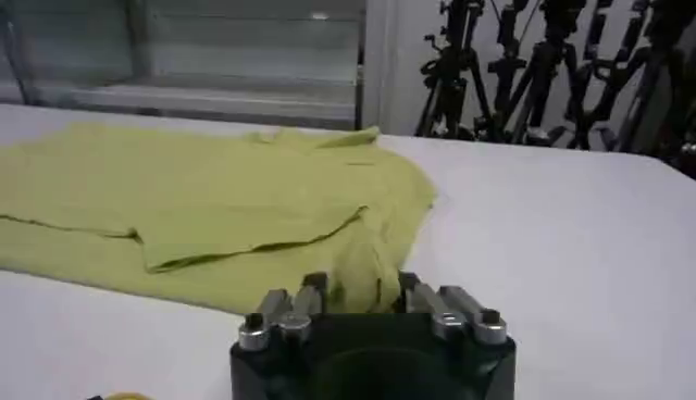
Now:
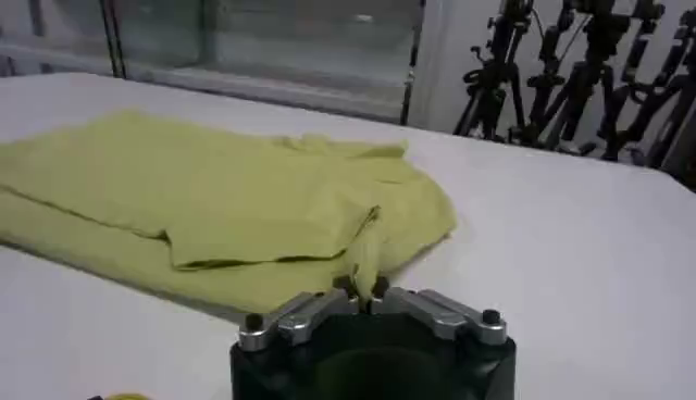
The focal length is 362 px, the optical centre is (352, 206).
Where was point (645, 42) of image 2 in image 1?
[604, 17]
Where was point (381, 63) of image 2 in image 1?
[332, 62]
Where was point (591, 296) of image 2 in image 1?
[610, 368]
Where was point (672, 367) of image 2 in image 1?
out of view
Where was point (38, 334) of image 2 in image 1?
out of view
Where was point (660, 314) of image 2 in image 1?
out of view
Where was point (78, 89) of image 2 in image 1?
out of view
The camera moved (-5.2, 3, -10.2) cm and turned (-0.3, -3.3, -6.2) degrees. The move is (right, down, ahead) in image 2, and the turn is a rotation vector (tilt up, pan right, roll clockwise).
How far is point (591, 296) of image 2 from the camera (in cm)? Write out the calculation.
Same point in image 1: (610, 368)
Lens distortion: small
With the camera's turn undone = (610, 368) rotated by (0.3, 3.3, 6.2) degrees = (622, 402)
Disparity in y = 402 - 296 = 106 px
Pixels from centre = 402 - 206 = 196 px
Depth = (focal length * move down - pixels from centre * move ahead) / disparity = (362 * 3 - 196 * (-10.2)) / 106 = (1086 - (-1999.2)) / 106 = 3085.2 / 106 = 29.1 cm
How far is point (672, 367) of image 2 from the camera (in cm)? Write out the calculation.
Same point in image 1: out of view, so can't triangulate
Estimated depth ≈ 23.2 cm
